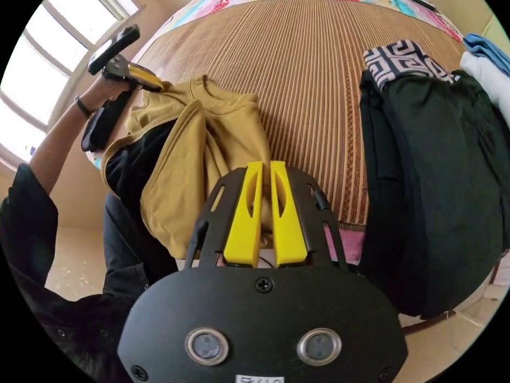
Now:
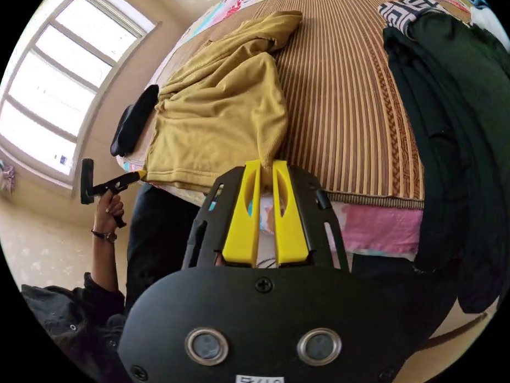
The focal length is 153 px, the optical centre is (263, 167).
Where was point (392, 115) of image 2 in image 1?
moved
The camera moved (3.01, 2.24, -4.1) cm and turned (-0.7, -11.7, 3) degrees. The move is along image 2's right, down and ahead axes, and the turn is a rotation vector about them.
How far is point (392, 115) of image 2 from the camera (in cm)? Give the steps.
In image 1: it moved, so can't triangulate
Depth by eye ≈ 16.2 cm
